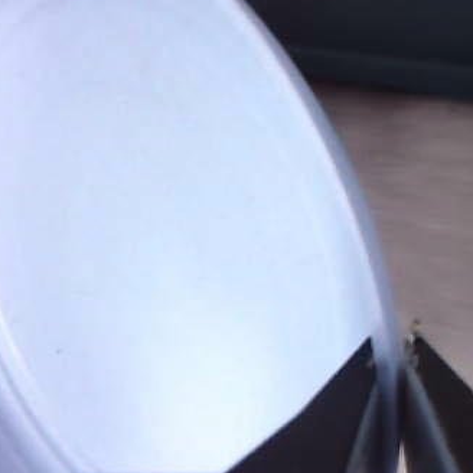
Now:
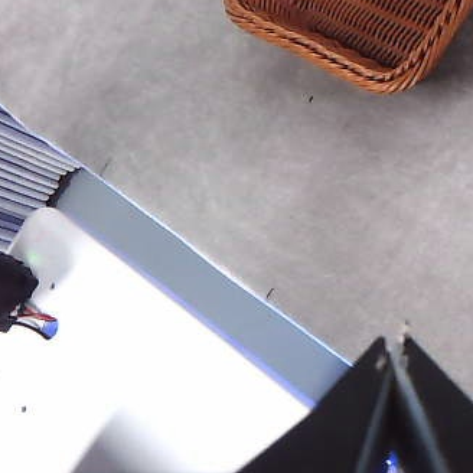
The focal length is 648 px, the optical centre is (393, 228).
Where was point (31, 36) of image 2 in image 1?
out of view
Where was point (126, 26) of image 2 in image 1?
out of view
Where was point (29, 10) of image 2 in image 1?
out of view
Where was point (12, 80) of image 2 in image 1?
out of view
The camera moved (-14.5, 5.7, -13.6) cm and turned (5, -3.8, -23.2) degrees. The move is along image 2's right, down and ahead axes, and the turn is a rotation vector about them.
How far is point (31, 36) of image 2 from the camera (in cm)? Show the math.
In image 1: out of view, so can't triangulate
Estimated depth ~ 68.9 cm
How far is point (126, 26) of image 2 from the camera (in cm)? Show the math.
In image 1: out of view, so can't triangulate
Estimated depth ~ 63.4 cm
